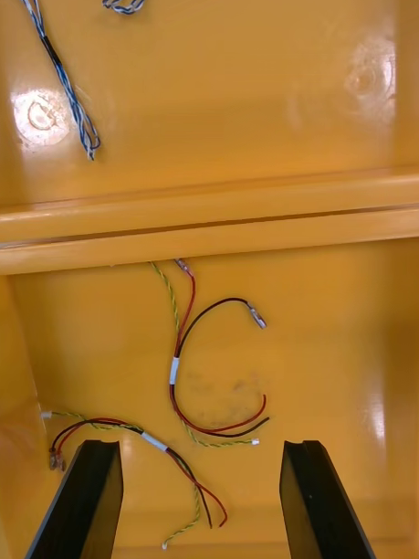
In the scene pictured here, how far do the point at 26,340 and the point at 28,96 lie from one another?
0.175 meters

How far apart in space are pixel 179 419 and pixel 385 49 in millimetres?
296

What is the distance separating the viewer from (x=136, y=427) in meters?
0.292

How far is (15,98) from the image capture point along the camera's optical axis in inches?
9.10

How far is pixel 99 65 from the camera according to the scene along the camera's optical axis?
8.86 inches

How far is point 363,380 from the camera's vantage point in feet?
0.918

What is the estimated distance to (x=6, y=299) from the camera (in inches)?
10.38

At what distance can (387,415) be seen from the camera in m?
0.287

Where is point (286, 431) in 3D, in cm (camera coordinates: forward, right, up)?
(29.1, 6.2, -12.3)

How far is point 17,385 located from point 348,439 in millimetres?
263

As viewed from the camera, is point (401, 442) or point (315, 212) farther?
point (401, 442)

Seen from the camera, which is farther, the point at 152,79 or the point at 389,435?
the point at 389,435

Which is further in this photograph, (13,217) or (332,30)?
(332,30)

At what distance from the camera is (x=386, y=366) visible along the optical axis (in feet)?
0.909

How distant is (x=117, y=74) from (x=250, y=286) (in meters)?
0.166

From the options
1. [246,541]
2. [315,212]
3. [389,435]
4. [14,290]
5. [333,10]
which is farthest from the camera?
[246,541]

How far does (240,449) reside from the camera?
29.6cm

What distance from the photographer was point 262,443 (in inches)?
11.58

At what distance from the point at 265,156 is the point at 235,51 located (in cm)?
6.6

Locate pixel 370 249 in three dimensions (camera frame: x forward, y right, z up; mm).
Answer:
(255, 113, 21)

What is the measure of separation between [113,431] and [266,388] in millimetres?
129

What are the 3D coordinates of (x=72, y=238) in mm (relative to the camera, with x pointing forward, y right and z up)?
(192, -74, 22)

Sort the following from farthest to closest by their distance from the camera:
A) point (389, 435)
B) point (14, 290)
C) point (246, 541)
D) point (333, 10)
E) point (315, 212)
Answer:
point (246, 541)
point (389, 435)
point (14, 290)
point (333, 10)
point (315, 212)
